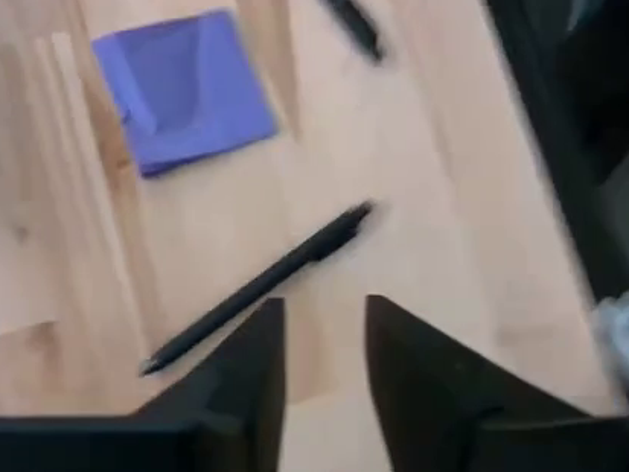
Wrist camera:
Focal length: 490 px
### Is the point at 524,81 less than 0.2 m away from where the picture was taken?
no

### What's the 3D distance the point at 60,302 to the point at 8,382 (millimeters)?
48 mm or so.

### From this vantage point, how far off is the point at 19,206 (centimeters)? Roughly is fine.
It's about 25 cm away.

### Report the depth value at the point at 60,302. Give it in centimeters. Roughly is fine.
Looks like 25 cm.

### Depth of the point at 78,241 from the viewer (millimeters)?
Maybe 252 mm.

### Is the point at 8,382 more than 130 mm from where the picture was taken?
yes

